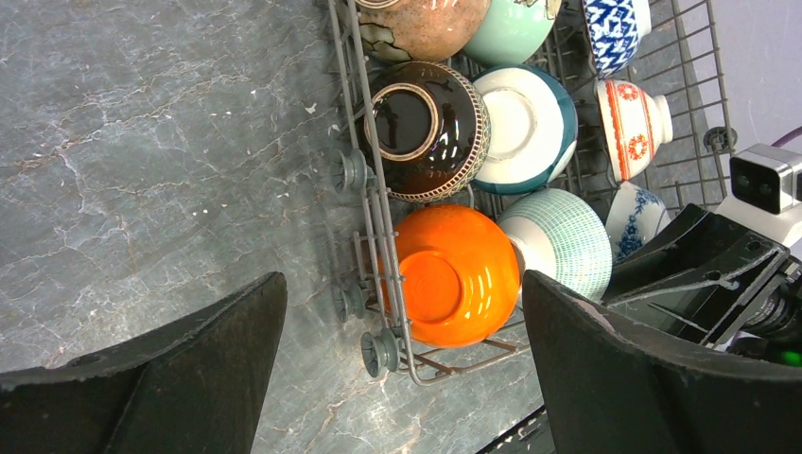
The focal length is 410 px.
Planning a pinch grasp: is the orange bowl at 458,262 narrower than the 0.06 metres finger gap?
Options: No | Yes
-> No
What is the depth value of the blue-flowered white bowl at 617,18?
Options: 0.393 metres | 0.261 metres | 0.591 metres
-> 0.393 metres
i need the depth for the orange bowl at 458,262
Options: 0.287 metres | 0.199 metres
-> 0.287 metres
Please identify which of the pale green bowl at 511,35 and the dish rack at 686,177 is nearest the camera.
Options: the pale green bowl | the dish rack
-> the pale green bowl
